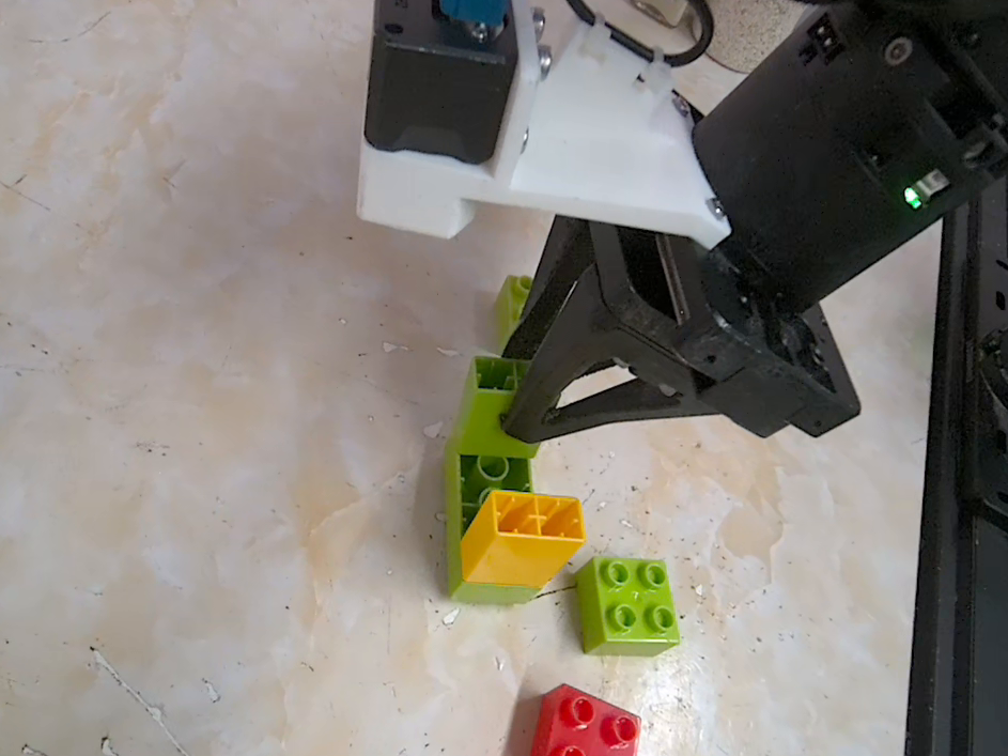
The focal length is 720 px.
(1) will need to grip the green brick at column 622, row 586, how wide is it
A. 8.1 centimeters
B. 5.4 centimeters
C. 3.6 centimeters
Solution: C
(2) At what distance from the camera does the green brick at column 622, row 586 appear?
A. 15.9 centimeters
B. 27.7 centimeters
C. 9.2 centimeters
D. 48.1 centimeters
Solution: B
